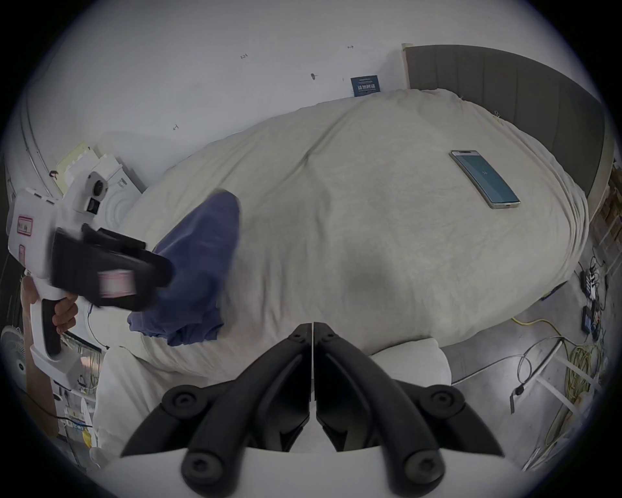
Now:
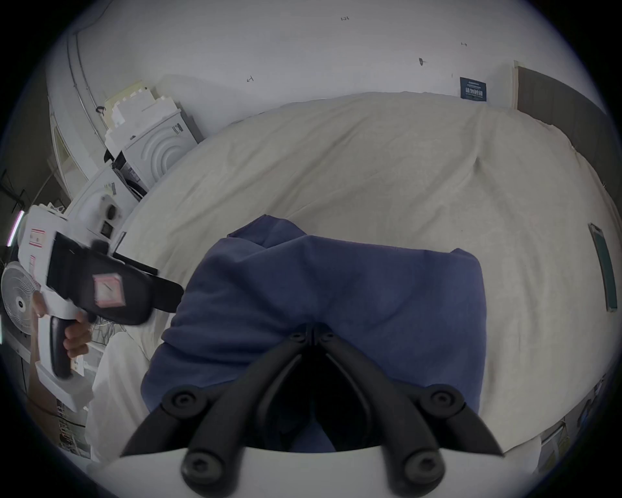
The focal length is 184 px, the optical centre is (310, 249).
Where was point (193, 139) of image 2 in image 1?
[137, 190]
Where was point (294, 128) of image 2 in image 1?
[207, 170]
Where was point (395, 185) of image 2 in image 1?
[248, 194]
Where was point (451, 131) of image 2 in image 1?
[304, 139]
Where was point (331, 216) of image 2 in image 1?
hidden
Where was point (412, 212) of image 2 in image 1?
[251, 206]
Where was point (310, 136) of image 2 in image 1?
[214, 175]
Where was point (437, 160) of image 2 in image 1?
[279, 168]
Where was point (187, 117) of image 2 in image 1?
[128, 170]
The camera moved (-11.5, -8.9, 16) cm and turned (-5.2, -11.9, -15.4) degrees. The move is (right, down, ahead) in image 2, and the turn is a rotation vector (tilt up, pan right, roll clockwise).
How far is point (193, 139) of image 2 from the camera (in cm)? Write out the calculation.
In image 1: (137, 190)
Lens distortion: too large to triangulate
Depth by eye ≈ 106.1 cm
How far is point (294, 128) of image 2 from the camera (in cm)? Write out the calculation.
In image 1: (207, 170)
Lens distortion: too large to triangulate
Depth by eye ≈ 41.9 cm
